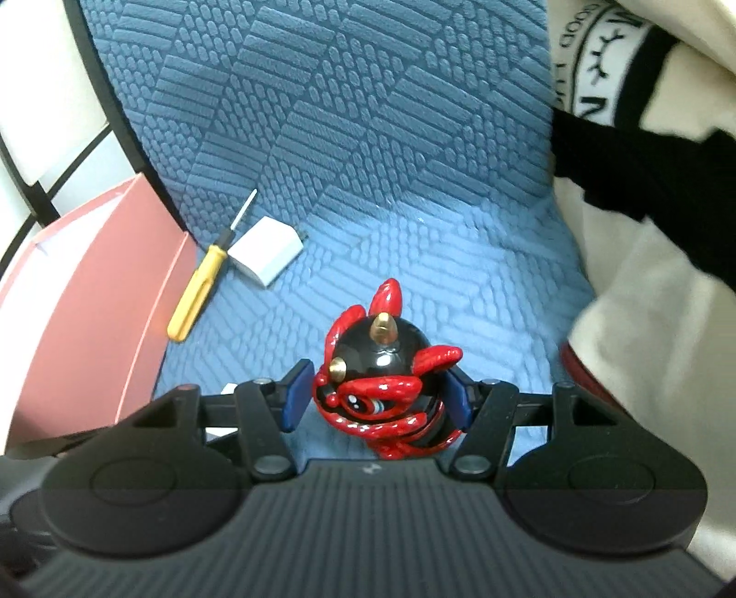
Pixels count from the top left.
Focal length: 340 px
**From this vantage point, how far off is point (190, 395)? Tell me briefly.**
Looking through the camera, point (190, 395) is about 8.1 centimetres away.

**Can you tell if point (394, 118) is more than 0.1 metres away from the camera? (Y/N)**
Y

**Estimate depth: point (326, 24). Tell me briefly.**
The z-distance from the camera to point (326, 24) is 18.7 centimetres.

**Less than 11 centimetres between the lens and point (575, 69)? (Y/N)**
N

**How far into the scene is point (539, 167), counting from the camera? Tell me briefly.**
Point (539, 167) is at a depth of 24.9 centimetres.

